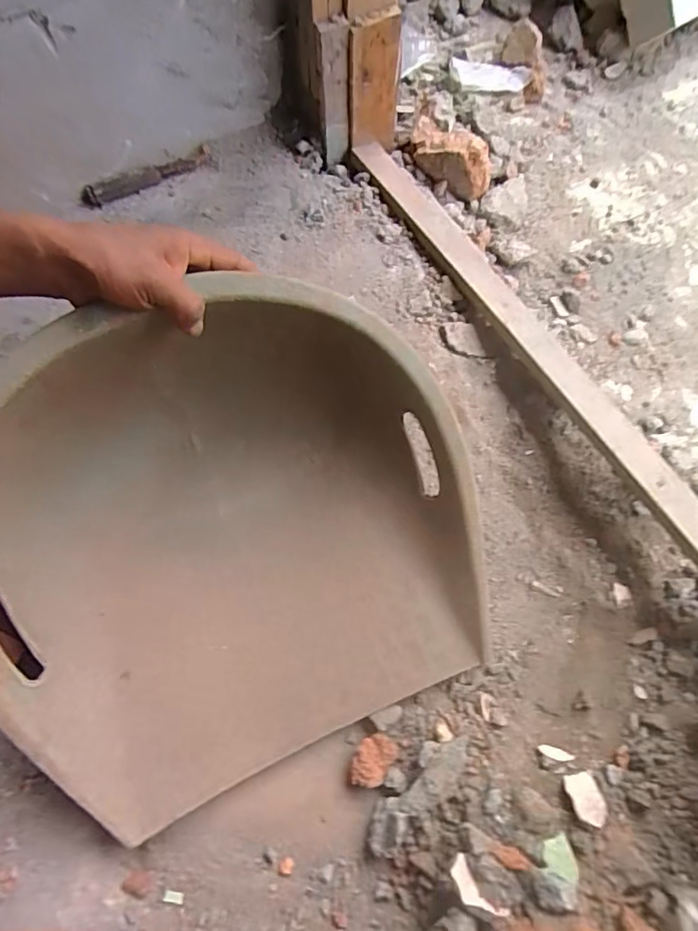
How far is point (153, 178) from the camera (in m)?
0.683
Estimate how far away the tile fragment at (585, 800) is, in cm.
45.4
